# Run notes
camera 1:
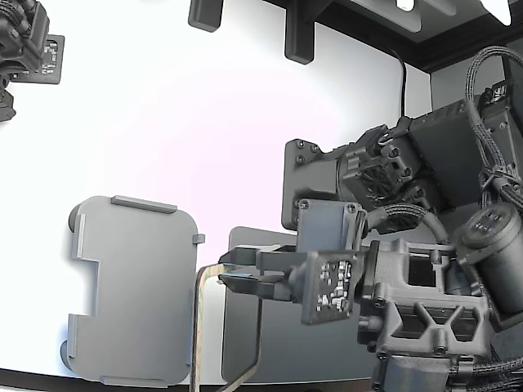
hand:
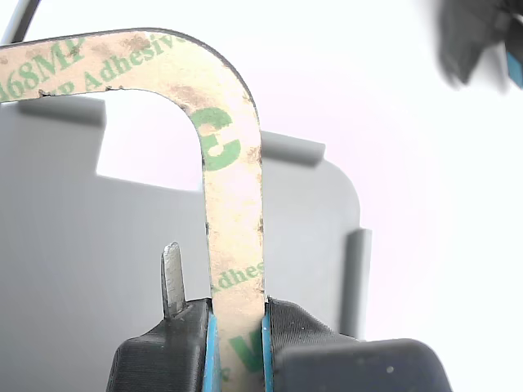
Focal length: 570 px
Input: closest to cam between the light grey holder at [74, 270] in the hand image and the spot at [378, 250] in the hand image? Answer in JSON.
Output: {"answer": "light grey holder at [74, 270] in the hand image"}
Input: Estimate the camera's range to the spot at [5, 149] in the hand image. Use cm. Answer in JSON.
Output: {"answer_cm": 30.3}
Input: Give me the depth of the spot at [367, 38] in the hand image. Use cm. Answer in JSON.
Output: {"answer_cm": 42.8}
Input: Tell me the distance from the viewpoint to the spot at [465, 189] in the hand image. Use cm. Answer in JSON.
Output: {"answer_cm": 41.3}
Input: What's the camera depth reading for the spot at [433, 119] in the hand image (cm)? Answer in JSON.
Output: {"answer_cm": 42.3}
